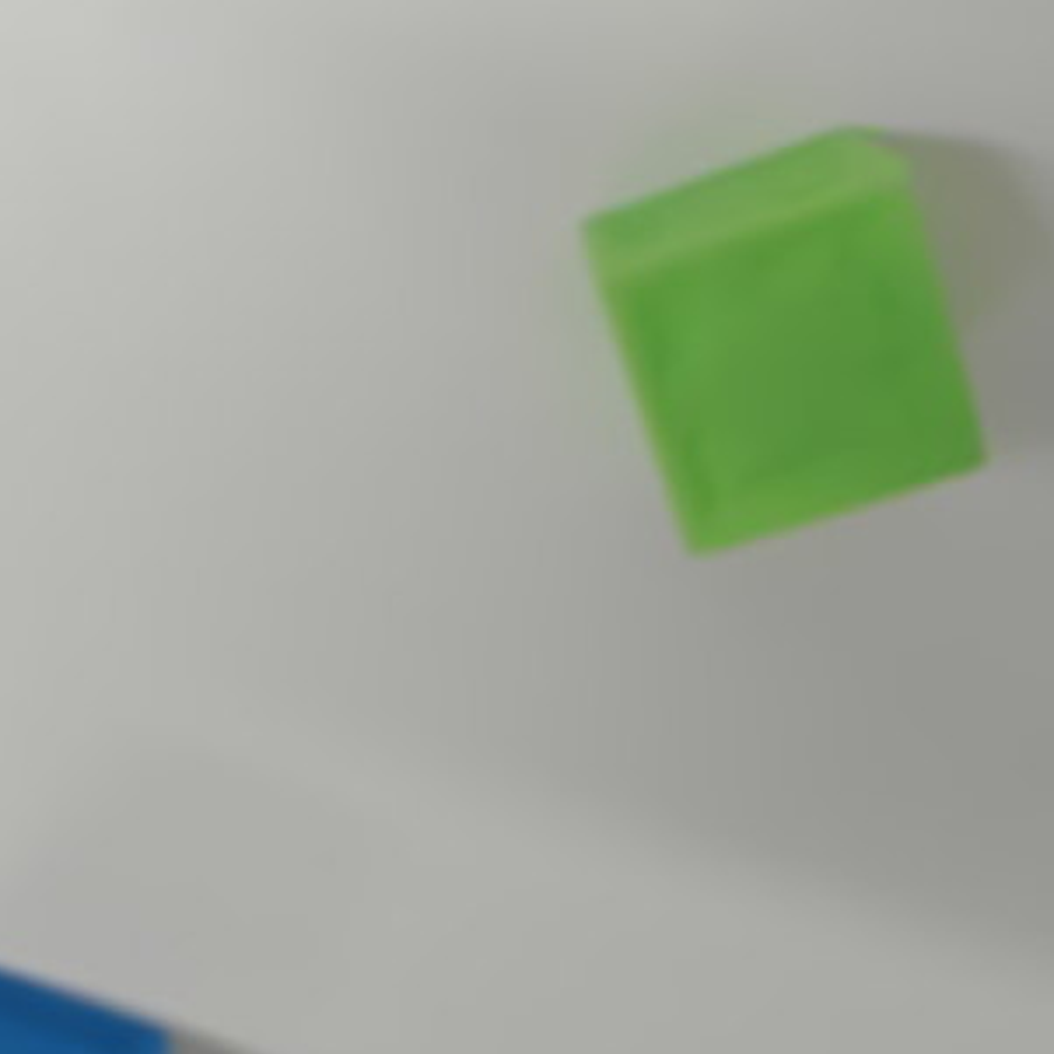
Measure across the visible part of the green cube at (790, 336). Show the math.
Real size ≈ 5.4 cm
Opposite edges: (635, 387), (939, 289)
Apparent size = sqrt((939 - 635)^2 + (387 - 289)^2) = 319 px
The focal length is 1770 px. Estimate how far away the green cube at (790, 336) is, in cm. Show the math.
Depth = focal length * real size / apparent size = 1770 * 5.4 / 319 = 30.0 cm
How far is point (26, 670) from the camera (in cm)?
37.8
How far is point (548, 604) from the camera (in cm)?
37.3
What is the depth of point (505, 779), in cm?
38.4
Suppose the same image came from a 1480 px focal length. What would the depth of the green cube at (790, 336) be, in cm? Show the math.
Depth = focal length * real size / apparent size = 1480 * 5.4 / 319 = 25.1 cm
